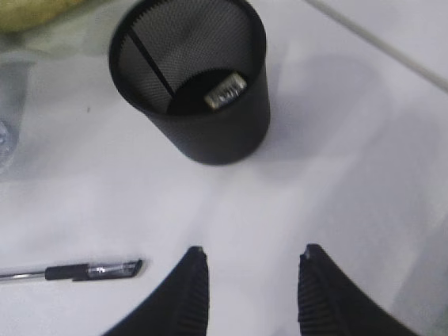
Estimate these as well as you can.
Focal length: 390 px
fingertip-to-small eraser distance (inches): 8
